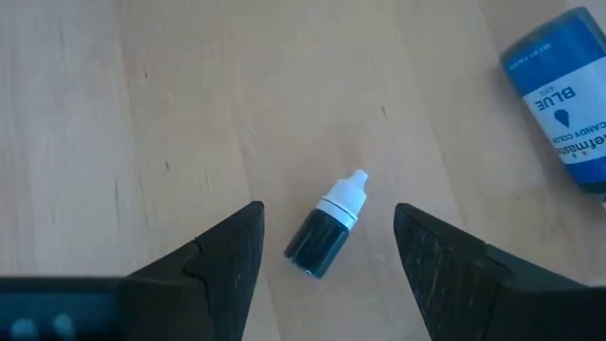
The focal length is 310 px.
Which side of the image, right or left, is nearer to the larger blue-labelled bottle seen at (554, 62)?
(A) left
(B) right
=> (B) right
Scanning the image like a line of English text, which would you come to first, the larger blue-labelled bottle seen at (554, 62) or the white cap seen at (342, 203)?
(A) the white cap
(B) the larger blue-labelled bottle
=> (A) the white cap
